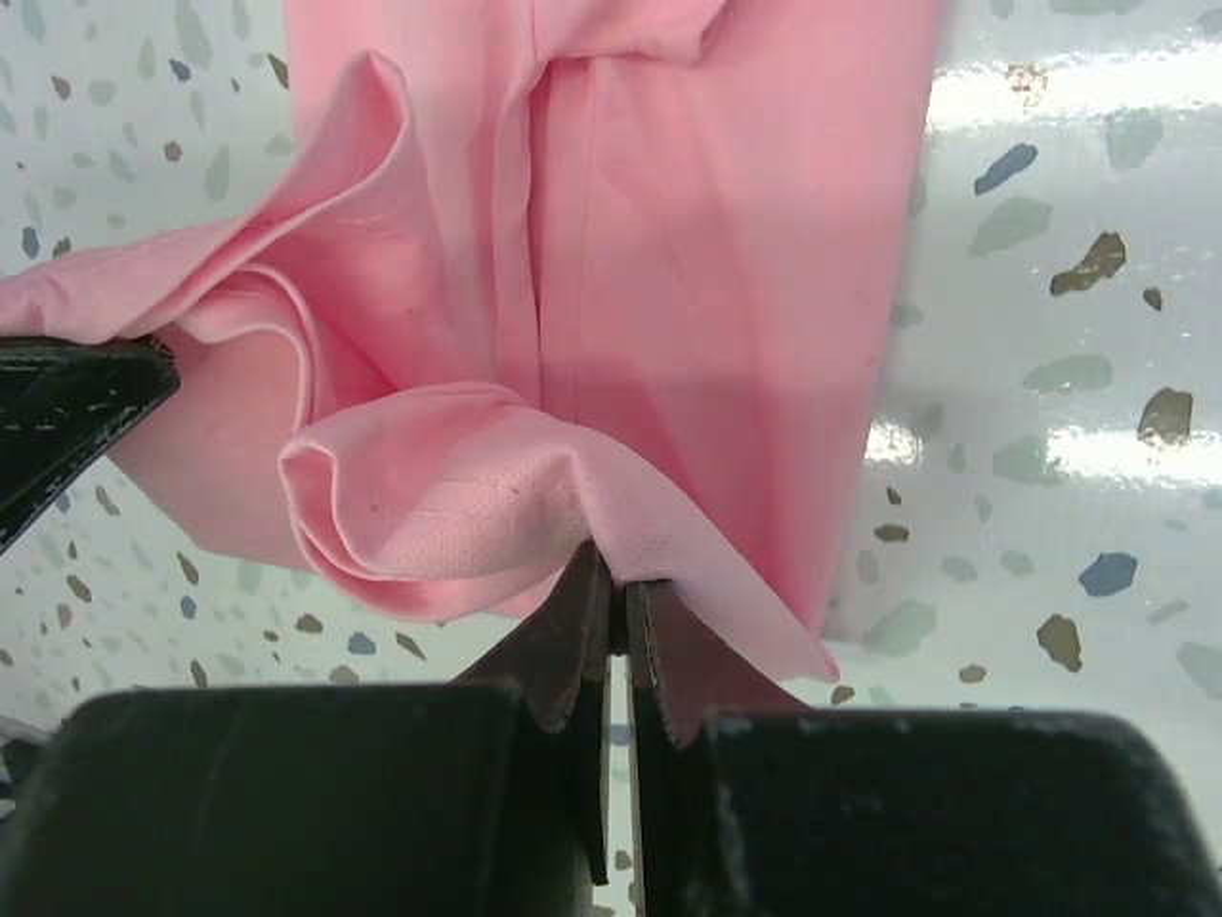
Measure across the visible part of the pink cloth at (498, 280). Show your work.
Actual span ≈ 17.9 cm
Opposite edges: (183, 231), (883, 342)
Apparent span = √((883 − 183)² + (342 − 231)²) = 709 px
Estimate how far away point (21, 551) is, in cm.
45.4
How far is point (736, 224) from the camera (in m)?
0.225
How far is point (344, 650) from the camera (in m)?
0.361
